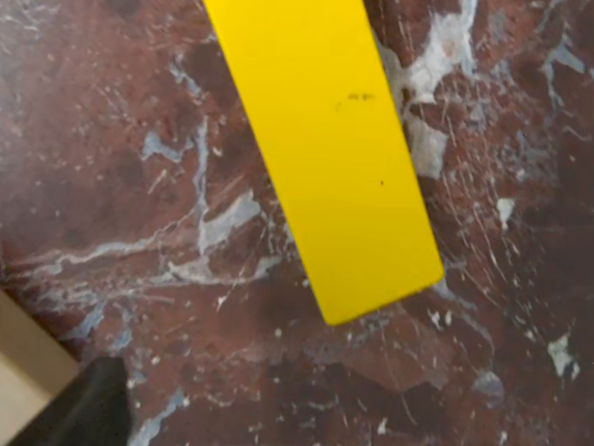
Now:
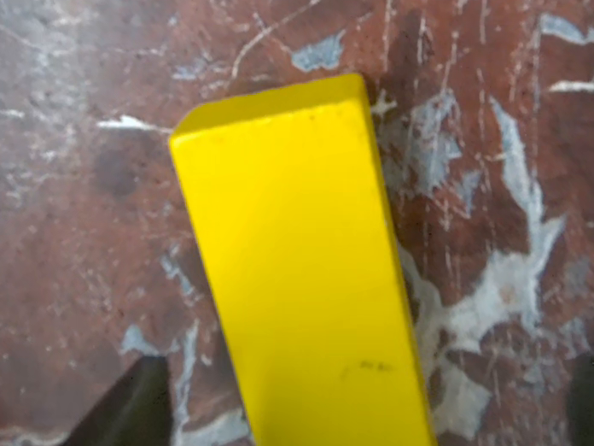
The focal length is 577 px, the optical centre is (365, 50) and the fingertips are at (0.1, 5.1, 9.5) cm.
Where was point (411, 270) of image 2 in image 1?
[376, 35]
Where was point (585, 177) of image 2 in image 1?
out of view
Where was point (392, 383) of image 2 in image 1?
[375, 108]
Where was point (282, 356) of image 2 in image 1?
[288, 99]
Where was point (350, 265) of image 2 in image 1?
[331, 12]
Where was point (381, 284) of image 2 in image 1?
[357, 24]
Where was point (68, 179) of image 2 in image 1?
[80, 6]
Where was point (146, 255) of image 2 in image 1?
[155, 65]
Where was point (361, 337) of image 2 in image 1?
[346, 72]
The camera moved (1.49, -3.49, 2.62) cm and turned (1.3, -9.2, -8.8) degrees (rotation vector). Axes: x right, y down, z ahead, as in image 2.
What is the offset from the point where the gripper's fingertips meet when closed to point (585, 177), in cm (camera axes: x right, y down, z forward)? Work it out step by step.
Match in image 1: out of view, so can't triangulate
Estimated depth ≈ 10.1 cm
Right of the camera = (x − centre x) × depth / focal length = (585 − 365) × 10.1 / 577 = 3.9 cm
Down from the camera = (y − centre y) × depth / focal length = (177 − 50) × 10.1 / 577 = 2.2 cm
Offset = (right, down, depth) − fingertips = (3.9, 2.2, 10.1) − (0.1, 5.1, 9.5) = (3.8, -2.9, 0.6) cm
Would closing now pinch that exact spot? no
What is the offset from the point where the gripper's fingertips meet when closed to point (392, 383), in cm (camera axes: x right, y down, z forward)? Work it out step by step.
Match in image 1: (375, 108)
Lens distortion: small
With the camera's turn undone = (375, 108) rotated by (-1.3, 9.2, 8.8) degrees = (458, 130)
Disparity in y = 130 − 383 = -253 px
Pixels from centre = 130 − 50 = 80 px
Depth = (focal length × move down − pixels from centre × move ahead) / disparity = (577 × (-3.49) − 80 × 2.62) / (-253) = (-2013.73 − 209.6) / (-253) = -2223.33 / (-253) = 8.8 cm
Right of the camera ≈ 0.4 cm
Down from the camera ≈ 4.7 cm
Offset = (right, down, depth) − fingertips = (0.4, 4.7, 8.8) − (0.1, 5.1, 9.5) = (0.3, -0.4, -0.7) cm
Would closing now pinch that exact spot? yes
